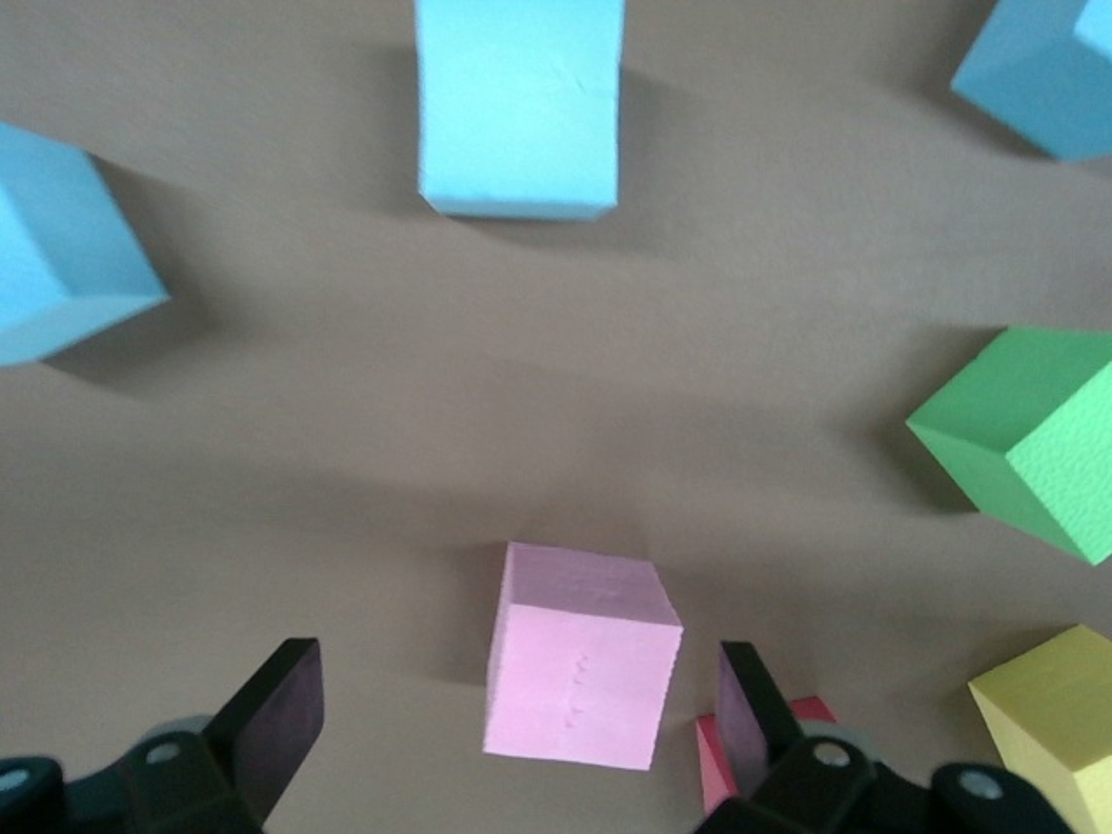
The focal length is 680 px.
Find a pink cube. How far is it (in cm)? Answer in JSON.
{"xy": [579, 655], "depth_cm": 23.1}
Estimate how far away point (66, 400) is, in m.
0.262
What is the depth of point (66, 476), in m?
0.268
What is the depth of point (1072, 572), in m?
0.311
